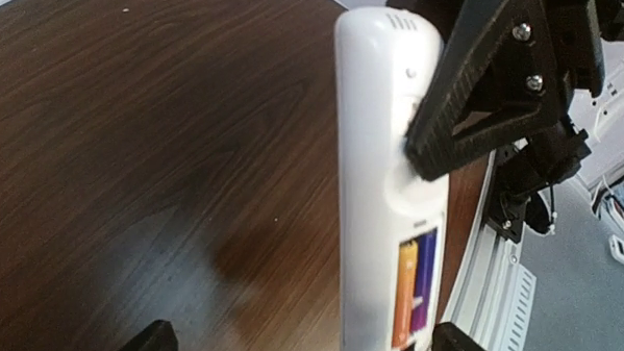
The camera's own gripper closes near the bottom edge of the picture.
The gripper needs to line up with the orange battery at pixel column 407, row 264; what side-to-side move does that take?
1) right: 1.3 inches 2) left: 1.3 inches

1) right: 1.3 inches

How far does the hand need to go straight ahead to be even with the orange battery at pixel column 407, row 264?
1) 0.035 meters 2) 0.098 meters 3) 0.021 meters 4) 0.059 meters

3) 0.021 meters

